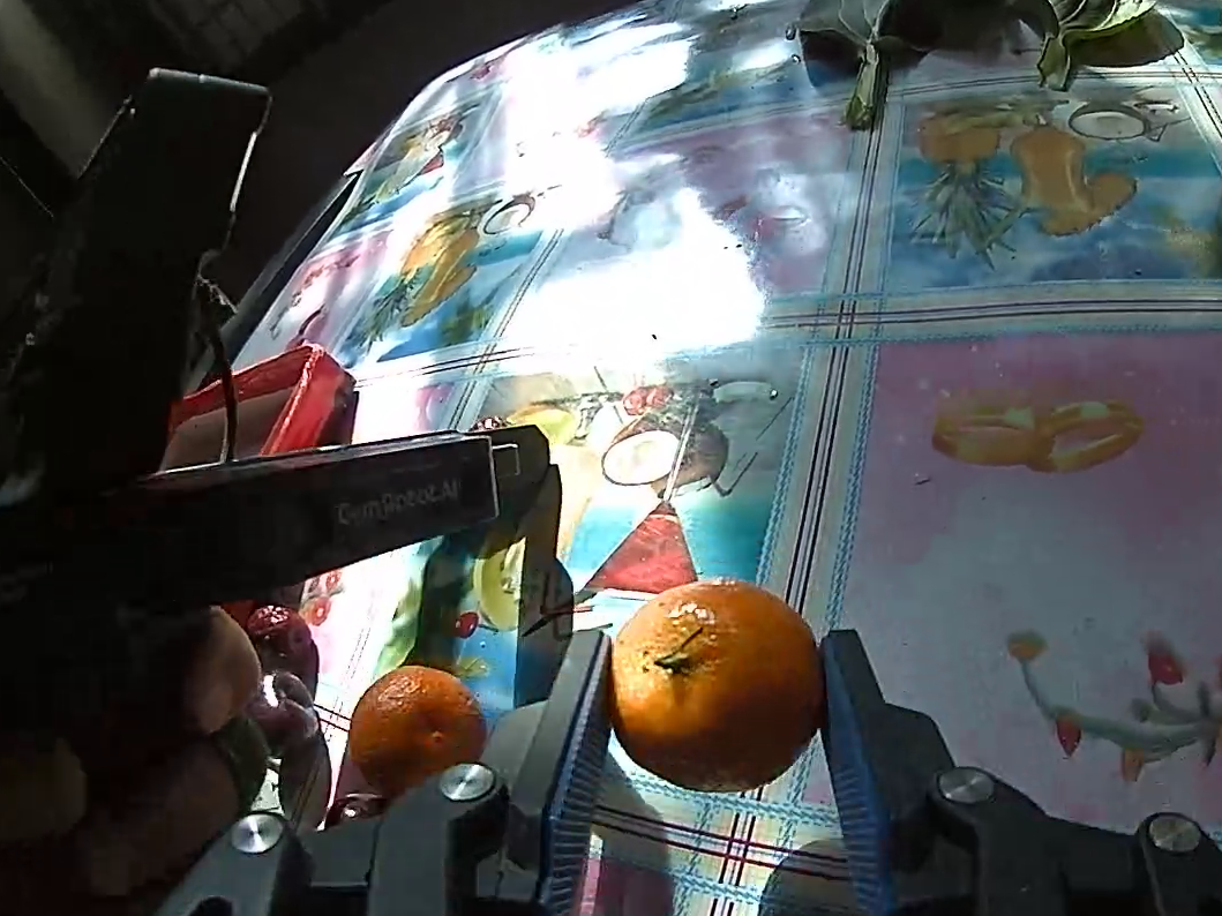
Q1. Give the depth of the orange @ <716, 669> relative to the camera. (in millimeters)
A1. 104 mm.

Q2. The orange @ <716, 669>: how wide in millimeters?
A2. 33 mm.

